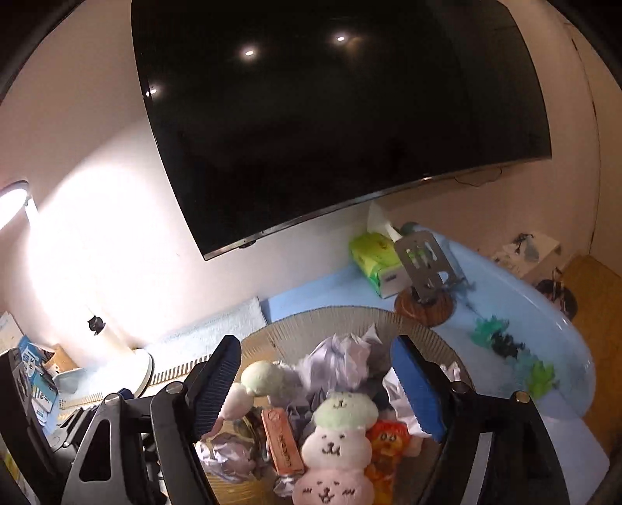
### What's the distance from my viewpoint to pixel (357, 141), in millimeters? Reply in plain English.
From the viewpoint of this photo, pixel (357, 141) is 274 millimeters away.

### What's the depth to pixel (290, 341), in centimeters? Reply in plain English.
Seen from the camera, pixel (290, 341) lies at a depth of 27.2 centimeters.

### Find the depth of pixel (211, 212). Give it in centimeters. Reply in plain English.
The camera sees pixel (211, 212) at a depth of 27.0 centimeters.

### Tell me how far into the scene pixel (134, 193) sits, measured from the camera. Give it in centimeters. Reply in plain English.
In camera coordinates, pixel (134, 193) has a depth of 30.6 centimeters.

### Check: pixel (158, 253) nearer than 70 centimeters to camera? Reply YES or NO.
YES

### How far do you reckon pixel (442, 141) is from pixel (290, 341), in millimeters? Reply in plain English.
The vector from pixel (442, 141) to pixel (290, 341) has a length of 374 millimeters.

